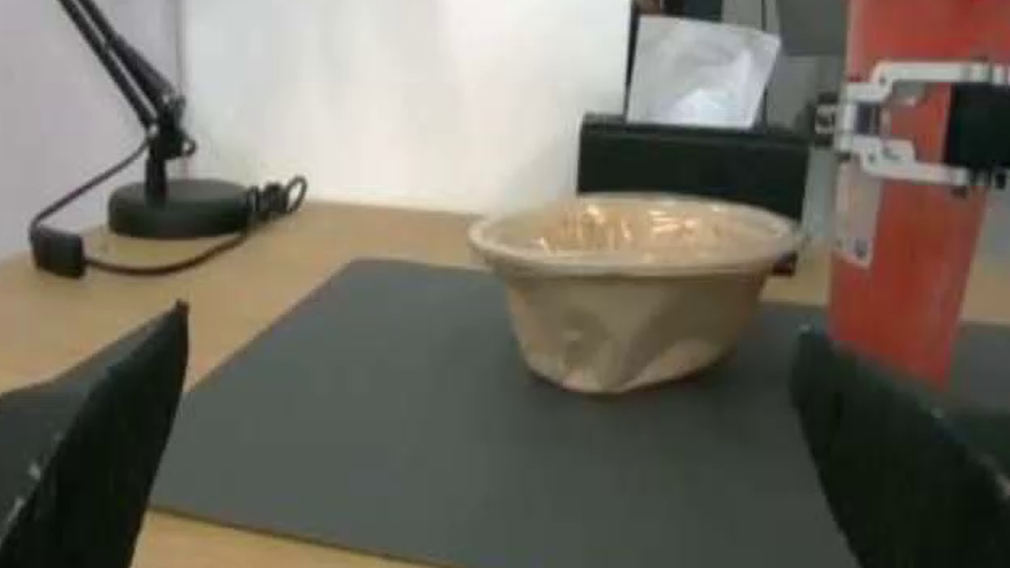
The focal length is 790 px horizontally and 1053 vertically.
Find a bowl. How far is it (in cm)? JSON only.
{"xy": [634, 291], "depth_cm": 40.5}
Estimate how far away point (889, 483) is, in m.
0.11
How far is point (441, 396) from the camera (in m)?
0.45
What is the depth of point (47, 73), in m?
0.97
